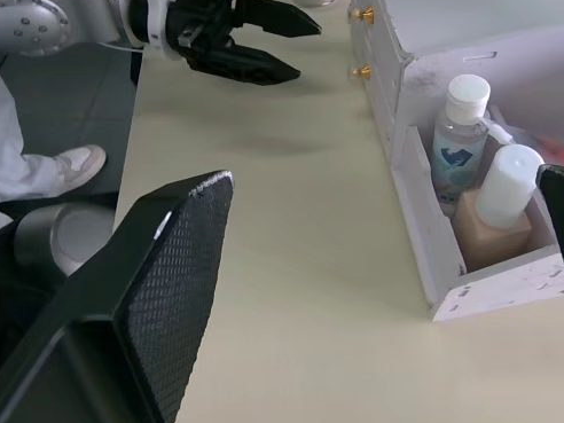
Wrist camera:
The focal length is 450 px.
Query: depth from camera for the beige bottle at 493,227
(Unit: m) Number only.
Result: 0.241
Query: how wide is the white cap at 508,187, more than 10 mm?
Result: yes
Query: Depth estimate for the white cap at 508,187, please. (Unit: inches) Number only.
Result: 8.6
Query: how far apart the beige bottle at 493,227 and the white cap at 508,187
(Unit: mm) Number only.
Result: 33
